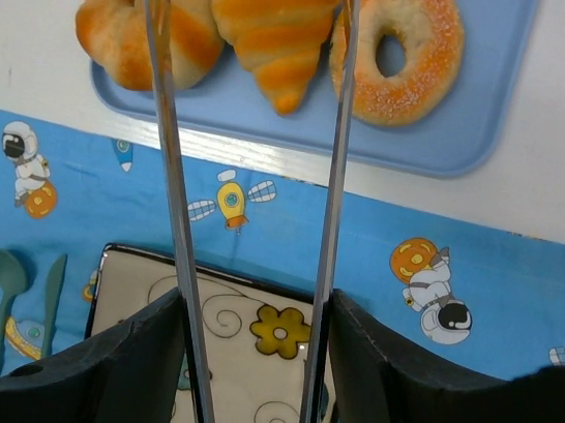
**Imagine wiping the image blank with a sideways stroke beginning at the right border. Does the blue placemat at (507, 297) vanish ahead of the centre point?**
yes

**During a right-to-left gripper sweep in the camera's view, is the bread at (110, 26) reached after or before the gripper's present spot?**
after

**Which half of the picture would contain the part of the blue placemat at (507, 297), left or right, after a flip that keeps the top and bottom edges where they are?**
left

